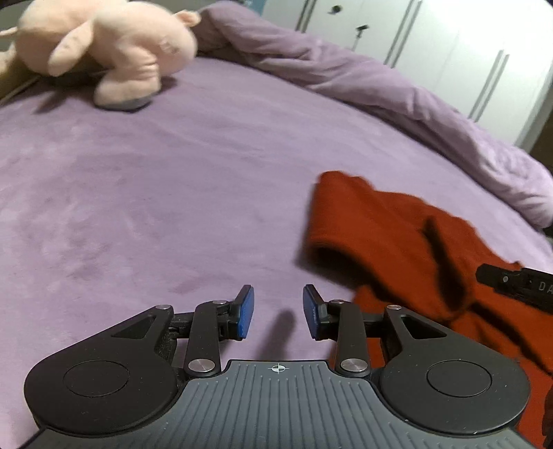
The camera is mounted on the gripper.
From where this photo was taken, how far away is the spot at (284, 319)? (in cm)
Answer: 17.5 cm.
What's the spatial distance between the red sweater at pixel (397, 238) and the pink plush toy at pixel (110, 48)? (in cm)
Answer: 47.4 cm.
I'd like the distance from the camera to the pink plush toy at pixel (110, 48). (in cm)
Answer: 26.4 cm.
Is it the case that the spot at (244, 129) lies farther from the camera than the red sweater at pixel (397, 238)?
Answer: Yes.
